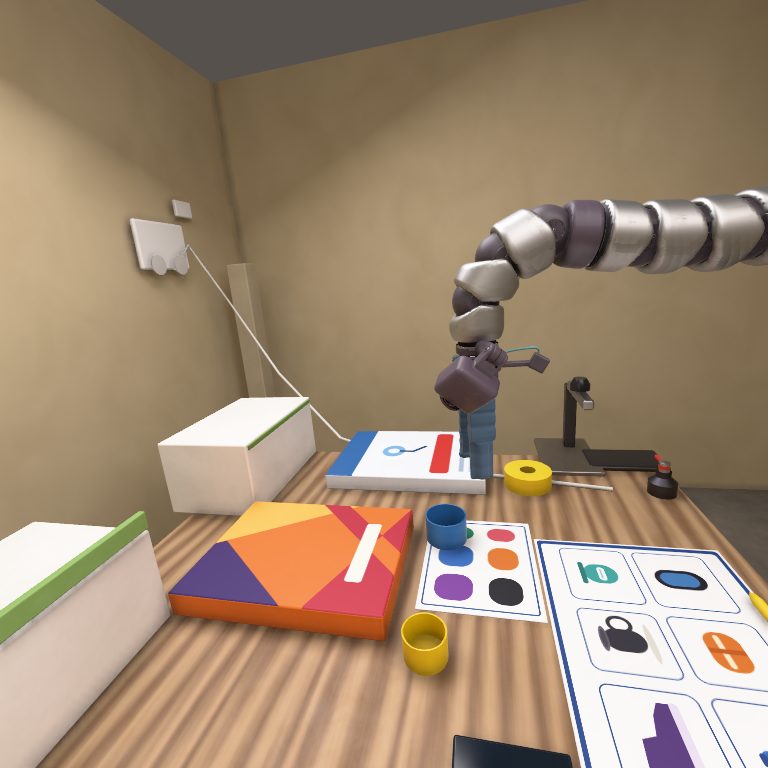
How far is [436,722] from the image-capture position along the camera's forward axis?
582 mm

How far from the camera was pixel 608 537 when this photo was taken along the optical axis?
937 mm

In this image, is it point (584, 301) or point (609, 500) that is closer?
point (609, 500)

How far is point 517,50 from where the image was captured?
204.4 cm

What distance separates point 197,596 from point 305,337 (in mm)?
2055

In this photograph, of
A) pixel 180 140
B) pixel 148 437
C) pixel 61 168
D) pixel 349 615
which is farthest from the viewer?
pixel 180 140

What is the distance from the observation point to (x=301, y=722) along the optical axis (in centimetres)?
59.7

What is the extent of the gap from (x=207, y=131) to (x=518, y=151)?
1759 millimetres

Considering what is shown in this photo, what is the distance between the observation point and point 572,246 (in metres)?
0.537

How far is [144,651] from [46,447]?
1.069 metres

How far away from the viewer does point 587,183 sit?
2130mm

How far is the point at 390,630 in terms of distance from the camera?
2.426 ft

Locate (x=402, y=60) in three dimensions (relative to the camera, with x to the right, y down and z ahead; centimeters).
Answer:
(9.8, -172.2, 216.3)

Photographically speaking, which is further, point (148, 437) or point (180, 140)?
point (180, 140)

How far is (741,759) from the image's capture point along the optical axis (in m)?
0.508

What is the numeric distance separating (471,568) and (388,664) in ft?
0.905

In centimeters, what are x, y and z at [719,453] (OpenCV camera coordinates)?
(193.2, 40.0, 234.1)

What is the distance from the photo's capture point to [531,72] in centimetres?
205.6

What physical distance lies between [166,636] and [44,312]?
4.185 feet

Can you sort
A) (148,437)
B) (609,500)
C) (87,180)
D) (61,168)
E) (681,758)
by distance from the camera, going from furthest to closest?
(148,437) → (87,180) → (61,168) → (609,500) → (681,758)

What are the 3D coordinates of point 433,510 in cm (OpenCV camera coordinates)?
(12.2, 31.3, 100.4)

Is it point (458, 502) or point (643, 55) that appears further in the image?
point (643, 55)

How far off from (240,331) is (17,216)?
1129mm
